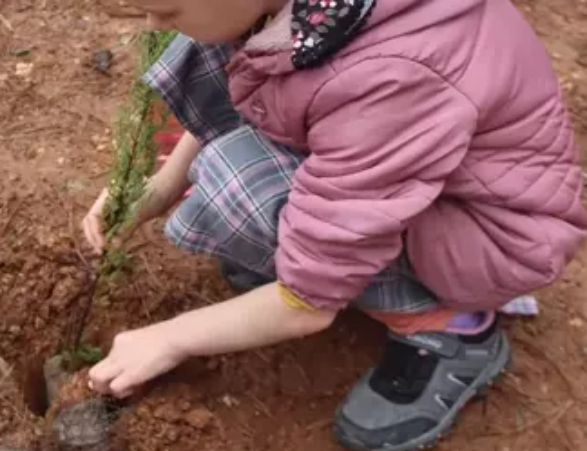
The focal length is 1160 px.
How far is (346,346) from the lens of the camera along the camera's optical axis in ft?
8.51

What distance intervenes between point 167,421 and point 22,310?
44 cm

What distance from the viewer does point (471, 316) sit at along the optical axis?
2.43 m

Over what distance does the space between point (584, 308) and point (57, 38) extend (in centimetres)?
161

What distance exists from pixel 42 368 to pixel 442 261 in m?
0.92

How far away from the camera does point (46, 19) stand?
3297 millimetres

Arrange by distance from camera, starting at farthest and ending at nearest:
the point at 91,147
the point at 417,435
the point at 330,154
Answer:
1. the point at 91,147
2. the point at 417,435
3. the point at 330,154

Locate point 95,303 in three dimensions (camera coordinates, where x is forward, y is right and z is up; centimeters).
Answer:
(256, -44, -17)

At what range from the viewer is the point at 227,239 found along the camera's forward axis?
7.31 ft

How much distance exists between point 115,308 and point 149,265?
6.0 inches

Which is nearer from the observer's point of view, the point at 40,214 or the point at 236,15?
the point at 236,15

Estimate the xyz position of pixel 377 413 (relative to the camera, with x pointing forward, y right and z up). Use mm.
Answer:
(2374, 170, -380)

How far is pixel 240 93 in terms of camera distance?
2027 mm

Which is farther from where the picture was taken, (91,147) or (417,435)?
(91,147)

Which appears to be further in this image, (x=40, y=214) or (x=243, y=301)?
(x=40, y=214)

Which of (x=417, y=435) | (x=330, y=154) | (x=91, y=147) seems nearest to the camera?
(x=330, y=154)

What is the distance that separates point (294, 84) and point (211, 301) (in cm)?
87

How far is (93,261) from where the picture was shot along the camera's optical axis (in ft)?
8.64

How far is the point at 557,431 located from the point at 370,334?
450mm

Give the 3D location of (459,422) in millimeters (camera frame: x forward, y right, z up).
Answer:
(2487, 351, -417)

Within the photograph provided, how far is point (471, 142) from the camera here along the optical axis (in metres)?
2.02

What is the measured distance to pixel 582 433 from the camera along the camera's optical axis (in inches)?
97.8

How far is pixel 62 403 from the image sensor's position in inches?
90.5
